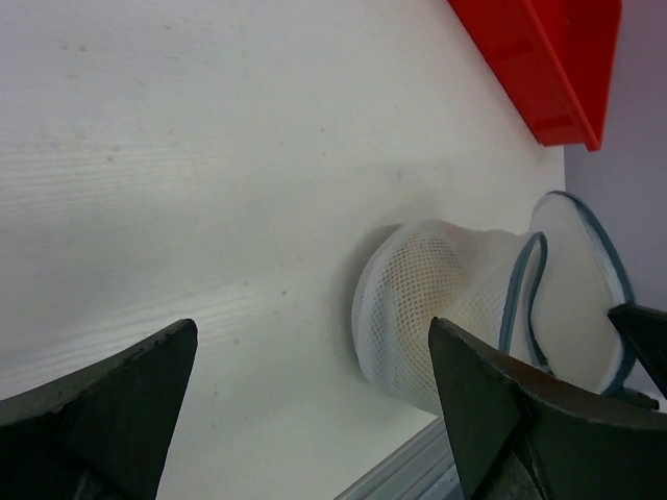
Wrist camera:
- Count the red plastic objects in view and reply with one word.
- One
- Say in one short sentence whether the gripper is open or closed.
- The gripper is open.
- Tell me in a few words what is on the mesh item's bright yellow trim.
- Its trim is blue-grey, not yellow.
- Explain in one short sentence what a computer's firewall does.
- A firewall filters network traffic to block unwanted connections.
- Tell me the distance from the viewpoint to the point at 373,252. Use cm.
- 37.0 centimetres
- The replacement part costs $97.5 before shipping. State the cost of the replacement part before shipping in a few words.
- $97.5
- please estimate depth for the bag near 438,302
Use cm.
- 30.6 centimetres
